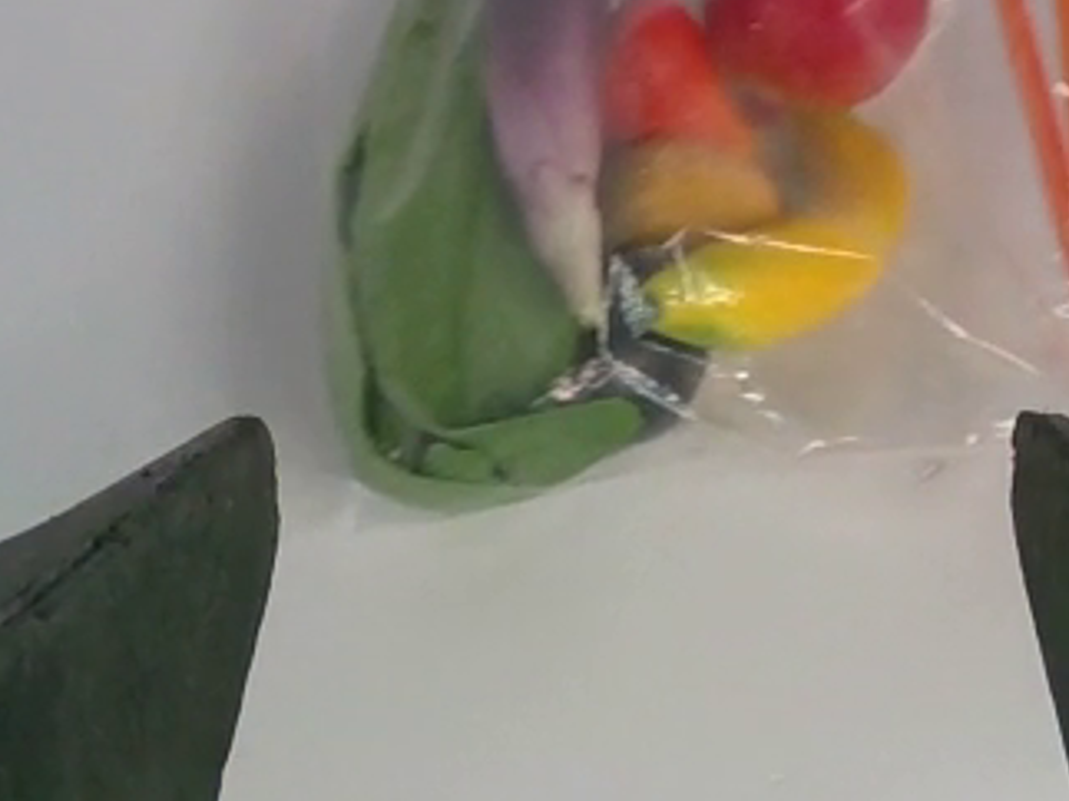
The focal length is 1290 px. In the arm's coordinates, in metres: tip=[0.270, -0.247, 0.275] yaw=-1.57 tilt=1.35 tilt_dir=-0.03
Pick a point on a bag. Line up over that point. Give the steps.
Bag: pixel (968, 286)
Where the gripper would land: (522, 751)
Gap right in the picture ≈ 0.155 m
Gap up in the picture ≈ 0.165 m
Picture right, in the arm's axes = (cos(yaw), sin(yaw)) = (cos(-1.57), sin(-1.57)) = (0.001, -1.000)
Picture up, in the arm's axes = (-sin(yaw), cos(yaw)) = (1.000, 0.001)
Move = gap right × picture right + gap up × picture up = 0.155 × (0.001, -1.000) + 0.165 × (1.000, 0.001) = (0.165, -0.155) m
Goal = tip + move = (0.270, -0.247) + (0.165, -0.155) = (0.435, -0.402) m
Length of the move = √(0.165² + (-0.155)²) = 0.226 m
Lined up to begin with (within 0.02 m)? 0.226 ≥ 0.02, so no
